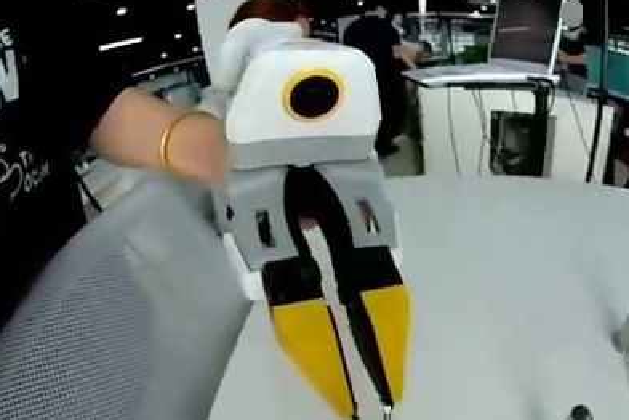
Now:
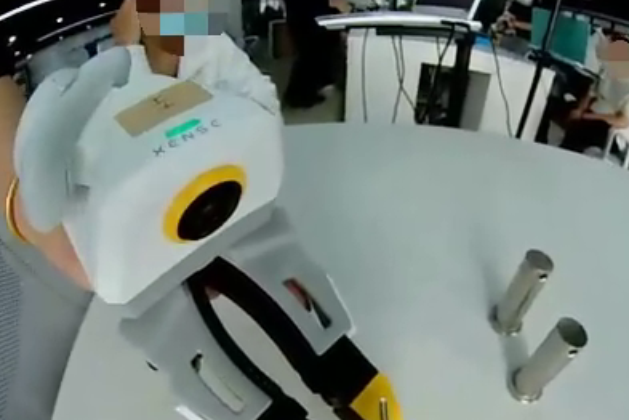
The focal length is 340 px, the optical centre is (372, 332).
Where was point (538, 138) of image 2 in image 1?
[606, 180]
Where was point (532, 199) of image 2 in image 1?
[625, 242]
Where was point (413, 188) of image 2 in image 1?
[533, 236]
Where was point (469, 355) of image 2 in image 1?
[602, 370]
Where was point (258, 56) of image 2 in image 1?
hidden
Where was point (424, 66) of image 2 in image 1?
[494, 113]
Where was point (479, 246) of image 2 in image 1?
[594, 284]
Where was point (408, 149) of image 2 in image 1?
[519, 201]
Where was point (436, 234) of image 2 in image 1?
[560, 275]
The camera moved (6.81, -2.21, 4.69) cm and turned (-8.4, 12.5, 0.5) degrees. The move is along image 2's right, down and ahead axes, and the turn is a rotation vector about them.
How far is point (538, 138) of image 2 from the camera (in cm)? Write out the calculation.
In image 1: (606, 180)
Lens distortion: too large to triangulate
Estimated depth ~ 180.9 cm
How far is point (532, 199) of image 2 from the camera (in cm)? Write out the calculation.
In image 1: (625, 242)
Lens distortion: too large to triangulate
Estimated depth ~ 34.5 cm
